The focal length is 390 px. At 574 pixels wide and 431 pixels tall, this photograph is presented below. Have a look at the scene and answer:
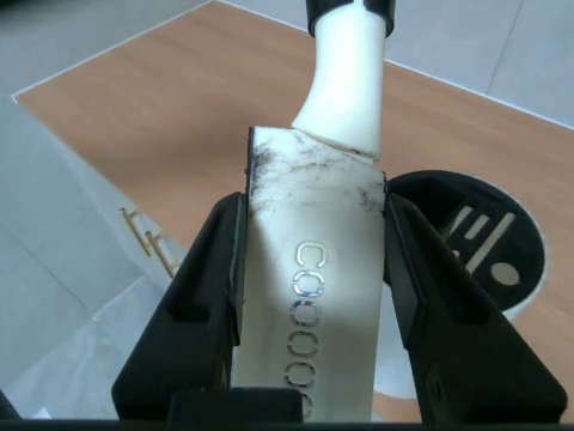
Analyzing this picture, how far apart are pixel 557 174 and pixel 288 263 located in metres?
0.697

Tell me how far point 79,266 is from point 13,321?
0.230 metres

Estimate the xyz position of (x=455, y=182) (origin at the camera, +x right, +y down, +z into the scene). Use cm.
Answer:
(15.2, -3.0, 35.3)

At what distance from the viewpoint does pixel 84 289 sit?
1241 millimetres

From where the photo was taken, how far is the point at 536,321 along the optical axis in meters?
0.486

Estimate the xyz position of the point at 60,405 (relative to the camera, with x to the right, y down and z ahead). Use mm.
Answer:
(-734, 614, 1247)

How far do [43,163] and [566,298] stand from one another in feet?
3.580

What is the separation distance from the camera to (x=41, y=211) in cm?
100.9

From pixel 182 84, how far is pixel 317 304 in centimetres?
88.3

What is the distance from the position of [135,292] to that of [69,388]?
36.1 centimetres

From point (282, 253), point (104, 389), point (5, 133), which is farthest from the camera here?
point (104, 389)

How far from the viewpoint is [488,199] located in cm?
34.3

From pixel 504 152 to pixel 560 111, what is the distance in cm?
11.3

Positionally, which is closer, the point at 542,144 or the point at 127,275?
the point at 542,144

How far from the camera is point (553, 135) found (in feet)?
2.286

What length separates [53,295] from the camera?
46.26 inches

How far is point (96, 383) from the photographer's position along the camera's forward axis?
1263 mm

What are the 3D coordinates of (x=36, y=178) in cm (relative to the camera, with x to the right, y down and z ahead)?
(-62.4, -9.1, 96.0)

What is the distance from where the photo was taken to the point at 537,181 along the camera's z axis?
64.2cm

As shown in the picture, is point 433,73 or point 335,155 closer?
point 335,155

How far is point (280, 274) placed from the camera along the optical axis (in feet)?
0.412

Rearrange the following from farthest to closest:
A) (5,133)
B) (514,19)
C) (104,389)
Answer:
(104,389) > (5,133) > (514,19)

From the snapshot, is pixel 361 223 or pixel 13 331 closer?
pixel 361 223
